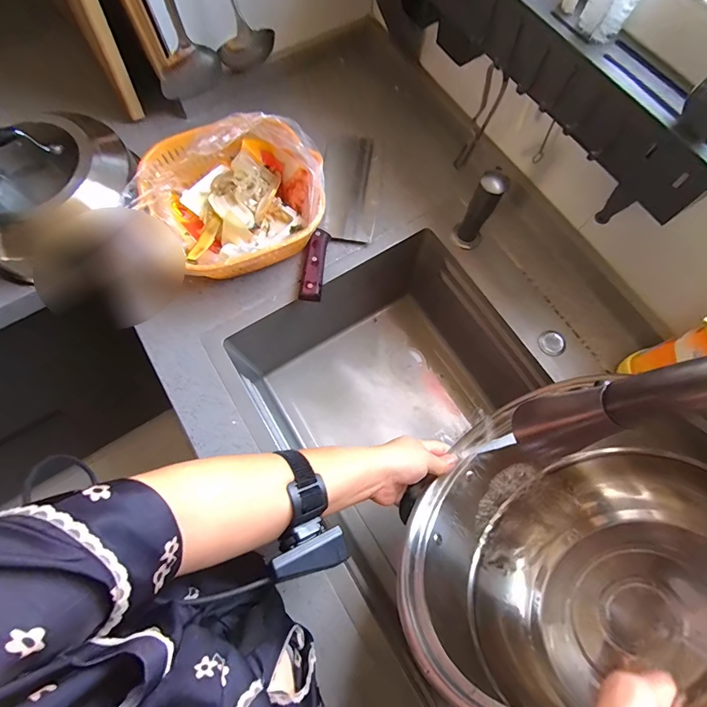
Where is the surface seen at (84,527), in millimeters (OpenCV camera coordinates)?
(-163, 105, 231)

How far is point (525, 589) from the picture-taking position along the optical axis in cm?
43.1

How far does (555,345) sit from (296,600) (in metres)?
0.465

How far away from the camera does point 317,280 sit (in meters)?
0.539

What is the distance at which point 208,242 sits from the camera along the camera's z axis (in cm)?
51.4

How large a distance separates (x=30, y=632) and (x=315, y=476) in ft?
0.674

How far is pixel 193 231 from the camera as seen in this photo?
1.768ft

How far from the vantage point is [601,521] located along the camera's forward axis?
1.426ft

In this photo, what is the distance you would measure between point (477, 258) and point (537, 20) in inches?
10.95

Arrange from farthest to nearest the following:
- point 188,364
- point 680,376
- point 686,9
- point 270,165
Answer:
point 270,165 > point 188,364 > point 686,9 > point 680,376

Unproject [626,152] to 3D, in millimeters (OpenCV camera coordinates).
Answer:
(277, -203, 386)

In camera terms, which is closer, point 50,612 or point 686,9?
point 50,612

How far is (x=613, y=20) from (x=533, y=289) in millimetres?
303

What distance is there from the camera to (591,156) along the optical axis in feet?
1.305

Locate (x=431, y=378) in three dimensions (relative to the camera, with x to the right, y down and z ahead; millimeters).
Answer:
(147, 48, 722)

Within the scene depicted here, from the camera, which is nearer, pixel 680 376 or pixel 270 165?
pixel 680 376

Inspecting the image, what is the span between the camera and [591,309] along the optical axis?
54.7 cm

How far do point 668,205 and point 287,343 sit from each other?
1.762 ft

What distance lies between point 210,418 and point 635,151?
55.9cm

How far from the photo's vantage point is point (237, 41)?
56.2cm

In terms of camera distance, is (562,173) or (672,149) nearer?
(672,149)

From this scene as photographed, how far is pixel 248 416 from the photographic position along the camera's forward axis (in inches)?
19.67

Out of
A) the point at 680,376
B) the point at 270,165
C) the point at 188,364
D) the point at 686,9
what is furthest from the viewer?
the point at 270,165
